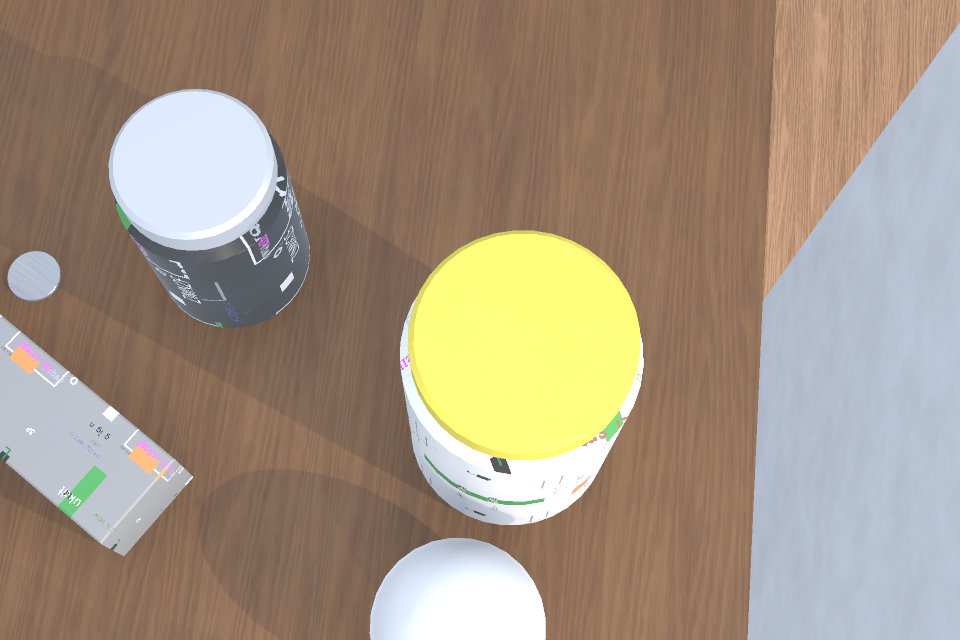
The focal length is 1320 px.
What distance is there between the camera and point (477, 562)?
48.3 cm

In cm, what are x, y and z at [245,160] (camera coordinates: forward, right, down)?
(47.7, -8.5, -5.8)

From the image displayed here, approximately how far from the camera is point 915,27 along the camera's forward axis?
5.544 ft

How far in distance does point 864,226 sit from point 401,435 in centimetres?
60.1

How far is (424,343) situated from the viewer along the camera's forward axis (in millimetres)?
426

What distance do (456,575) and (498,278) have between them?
116 mm

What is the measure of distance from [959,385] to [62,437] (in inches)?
20.74

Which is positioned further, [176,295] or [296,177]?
[296,177]

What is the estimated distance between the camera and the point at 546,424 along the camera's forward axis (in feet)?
1.374

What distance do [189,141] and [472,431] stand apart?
0.156m

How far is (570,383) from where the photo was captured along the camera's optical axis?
0.423 metres

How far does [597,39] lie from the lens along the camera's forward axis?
614 mm

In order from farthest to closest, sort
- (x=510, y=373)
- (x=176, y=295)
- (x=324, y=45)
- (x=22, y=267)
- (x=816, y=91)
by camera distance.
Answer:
(x=816, y=91), (x=324, y=45), (x=22, y=267), (x=176, y=295), (x=510, y=373)

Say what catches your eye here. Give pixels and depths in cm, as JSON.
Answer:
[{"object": "jar", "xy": [211, 206], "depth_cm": 47.1}]

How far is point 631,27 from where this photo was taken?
61.6 cm

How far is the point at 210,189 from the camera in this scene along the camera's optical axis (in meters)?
0.473

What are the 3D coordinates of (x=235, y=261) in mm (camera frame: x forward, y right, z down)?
(493, -92, -22)

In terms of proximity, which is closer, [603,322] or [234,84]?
[603,322]
